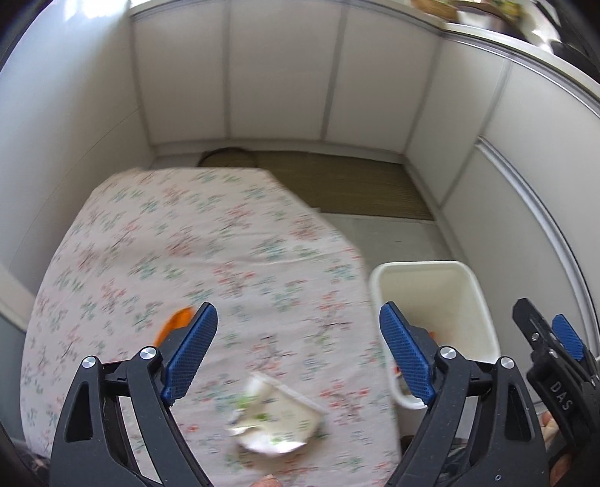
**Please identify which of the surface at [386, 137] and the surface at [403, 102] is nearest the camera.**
surface at [403, 102]

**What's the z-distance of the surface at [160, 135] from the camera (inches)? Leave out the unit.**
32.7

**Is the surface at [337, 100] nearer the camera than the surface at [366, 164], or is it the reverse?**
surface at [337, 100]

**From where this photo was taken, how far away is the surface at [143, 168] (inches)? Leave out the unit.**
33.0

